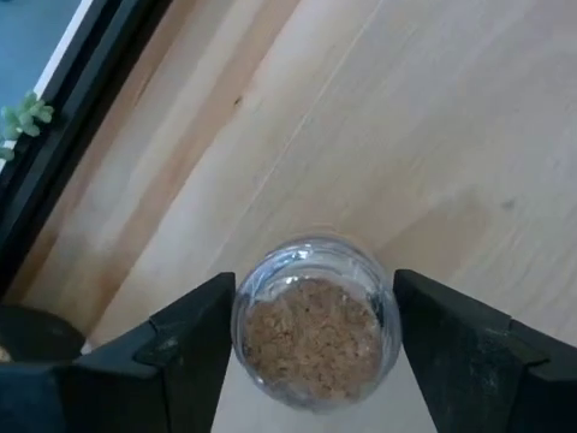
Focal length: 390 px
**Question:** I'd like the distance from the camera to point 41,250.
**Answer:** The camera is 20.6 cm from point 41,250.

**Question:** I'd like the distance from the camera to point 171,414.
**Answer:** The camera is 6.1 cm from point 171,414.

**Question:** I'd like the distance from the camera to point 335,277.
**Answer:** The camera is 8.6 cm from point 335,277.

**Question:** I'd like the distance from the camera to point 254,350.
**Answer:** The camera is 8.8 cm from point 254,350.

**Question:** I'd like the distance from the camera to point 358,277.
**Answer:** The camera is 8.7 cm from point 358,277.

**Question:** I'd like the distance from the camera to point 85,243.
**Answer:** The camera is 20.2 cm from point 85,243.

